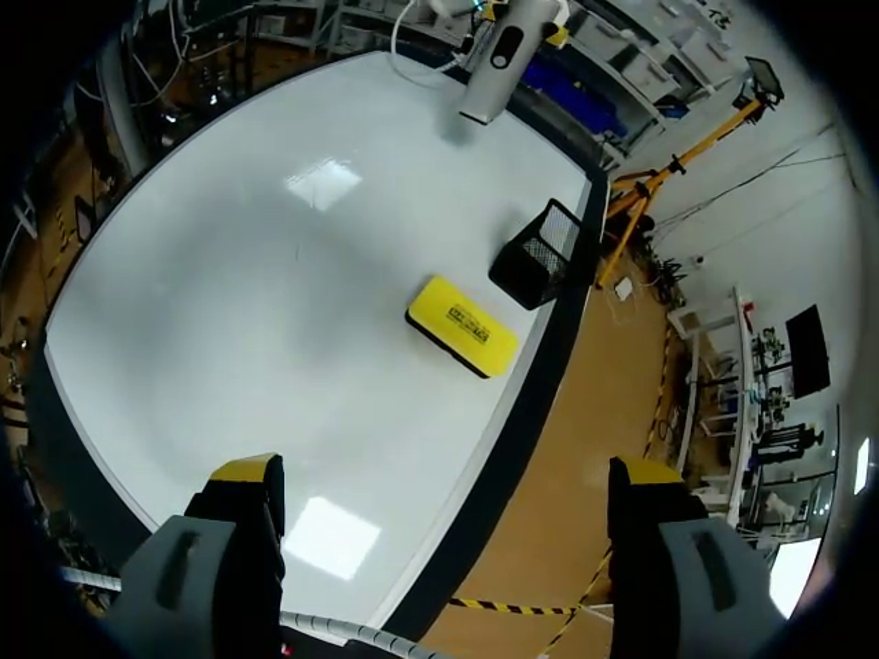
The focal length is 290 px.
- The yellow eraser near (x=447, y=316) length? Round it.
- about 0.11 m
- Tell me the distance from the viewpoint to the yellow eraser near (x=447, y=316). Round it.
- about 0.27 m
